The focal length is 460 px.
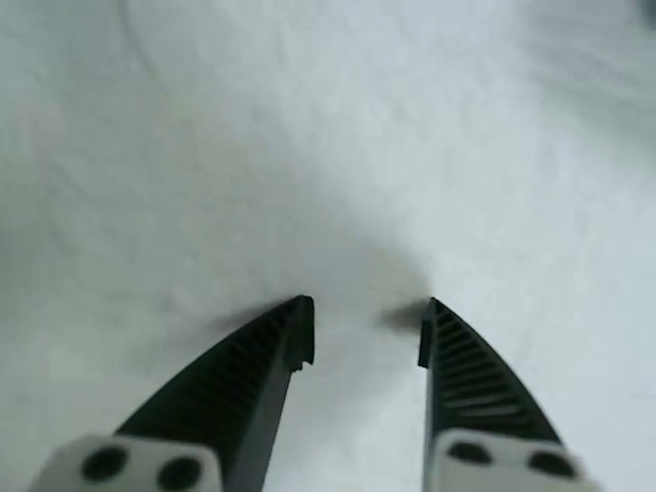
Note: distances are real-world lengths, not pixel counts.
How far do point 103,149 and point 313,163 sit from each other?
5.0 centimetres

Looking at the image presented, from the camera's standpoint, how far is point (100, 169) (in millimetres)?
111

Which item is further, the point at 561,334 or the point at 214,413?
the point at 561,334

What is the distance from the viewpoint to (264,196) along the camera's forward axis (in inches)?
4.54

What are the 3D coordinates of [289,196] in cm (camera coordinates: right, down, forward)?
(-1.2, -1.3, 11.6)

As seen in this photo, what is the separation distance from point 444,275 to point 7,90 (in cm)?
11.3

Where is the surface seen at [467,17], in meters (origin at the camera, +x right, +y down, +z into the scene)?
(0.030, -0.054, 0.110)

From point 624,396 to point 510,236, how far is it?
0.06 metres

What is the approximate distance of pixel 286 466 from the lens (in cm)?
13.0

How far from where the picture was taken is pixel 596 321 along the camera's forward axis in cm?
12.8

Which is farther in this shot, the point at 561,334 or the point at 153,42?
the point at 561,334

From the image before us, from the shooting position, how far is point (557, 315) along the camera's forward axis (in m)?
0.13

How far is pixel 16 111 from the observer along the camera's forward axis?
0.11 metres

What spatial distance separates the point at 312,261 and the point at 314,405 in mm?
40

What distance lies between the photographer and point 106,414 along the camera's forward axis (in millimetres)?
123

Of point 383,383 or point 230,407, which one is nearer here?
point 230,407

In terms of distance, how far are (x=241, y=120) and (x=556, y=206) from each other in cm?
8.3

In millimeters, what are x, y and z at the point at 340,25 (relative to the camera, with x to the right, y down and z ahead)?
(0, -52, 108)

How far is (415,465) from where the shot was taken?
134mm

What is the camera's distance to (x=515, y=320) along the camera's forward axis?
0.415 ft
